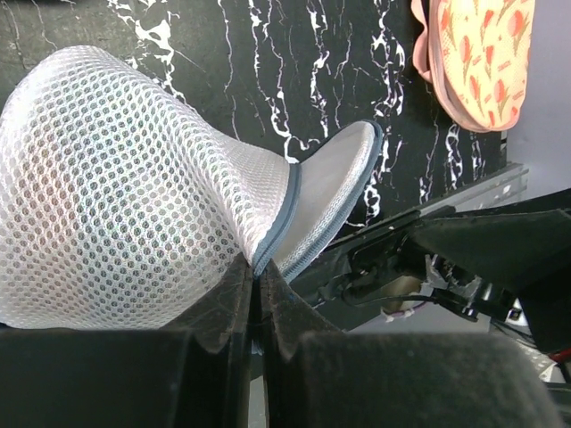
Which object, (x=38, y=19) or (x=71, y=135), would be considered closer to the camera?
(x=71, y=135)

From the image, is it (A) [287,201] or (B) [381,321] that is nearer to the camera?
(A) [287,201]

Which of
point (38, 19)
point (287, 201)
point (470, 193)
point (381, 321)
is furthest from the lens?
point (470, 193)

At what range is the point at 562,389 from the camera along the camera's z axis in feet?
0.422

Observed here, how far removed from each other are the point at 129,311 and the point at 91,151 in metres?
0.066

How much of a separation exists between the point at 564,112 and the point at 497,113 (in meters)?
0.140

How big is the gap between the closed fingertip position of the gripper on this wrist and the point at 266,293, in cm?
4.5

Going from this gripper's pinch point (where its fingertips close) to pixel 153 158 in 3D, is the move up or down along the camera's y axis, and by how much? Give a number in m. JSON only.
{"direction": "up", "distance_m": 0.040}

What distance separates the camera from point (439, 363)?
3.3 centimetres

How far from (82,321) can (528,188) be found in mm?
723

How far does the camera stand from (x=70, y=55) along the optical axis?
151 mm

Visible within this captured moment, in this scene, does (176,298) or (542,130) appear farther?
(542,130)

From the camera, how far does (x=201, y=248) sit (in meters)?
0.142

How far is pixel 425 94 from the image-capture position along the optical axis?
1.607 ft

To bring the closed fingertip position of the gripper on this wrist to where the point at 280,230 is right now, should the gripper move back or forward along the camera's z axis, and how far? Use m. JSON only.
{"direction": "back", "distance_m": 0.021}

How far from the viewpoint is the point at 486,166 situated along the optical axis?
0.602 m

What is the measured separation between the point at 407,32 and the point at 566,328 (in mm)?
366

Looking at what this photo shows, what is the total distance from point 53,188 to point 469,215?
186 mm

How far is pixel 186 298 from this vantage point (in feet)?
0.492

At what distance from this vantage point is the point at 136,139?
14.4 centimetres

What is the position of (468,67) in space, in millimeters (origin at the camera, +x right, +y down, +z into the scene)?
(218, -175, 472)

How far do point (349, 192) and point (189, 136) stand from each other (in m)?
0.068

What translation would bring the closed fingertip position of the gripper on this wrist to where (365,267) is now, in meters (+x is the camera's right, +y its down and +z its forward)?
(0.111, 0.049, 0.344)

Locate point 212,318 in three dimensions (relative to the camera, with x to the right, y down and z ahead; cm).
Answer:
(-1.6, 2.3, 8.5)

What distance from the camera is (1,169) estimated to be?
13.8cm

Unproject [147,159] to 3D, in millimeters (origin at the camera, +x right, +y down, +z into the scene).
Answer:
(-52, -21, 143)

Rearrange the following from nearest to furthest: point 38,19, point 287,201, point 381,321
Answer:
point 287,201
point 38,19
point 381,321
